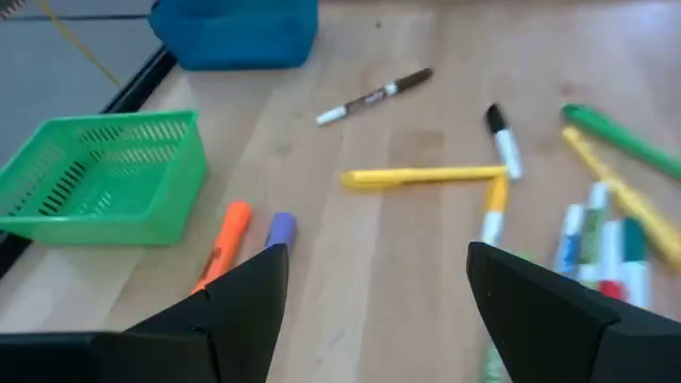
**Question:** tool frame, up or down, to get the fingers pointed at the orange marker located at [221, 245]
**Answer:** The gripper should go down.

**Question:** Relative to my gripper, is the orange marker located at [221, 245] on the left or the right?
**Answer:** I'd say left.

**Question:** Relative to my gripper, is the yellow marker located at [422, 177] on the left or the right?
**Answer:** I'd say right.

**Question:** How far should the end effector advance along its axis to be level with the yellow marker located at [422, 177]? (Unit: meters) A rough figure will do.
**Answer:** Approx. 0.18 meters.

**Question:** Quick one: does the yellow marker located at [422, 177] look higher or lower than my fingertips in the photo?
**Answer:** The yellow marker located at [422, 177] is higher in the photo.

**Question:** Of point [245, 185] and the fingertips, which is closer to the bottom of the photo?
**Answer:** The fingertips are closer to the bottom edge than point [245, 185].

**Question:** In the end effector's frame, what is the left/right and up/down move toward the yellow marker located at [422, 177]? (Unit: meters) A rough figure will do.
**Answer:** Shift 0.05 meters right and 0.03 meters down.

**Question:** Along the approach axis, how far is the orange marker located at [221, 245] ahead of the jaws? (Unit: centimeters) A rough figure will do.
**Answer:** Approx. 13 centimeters.

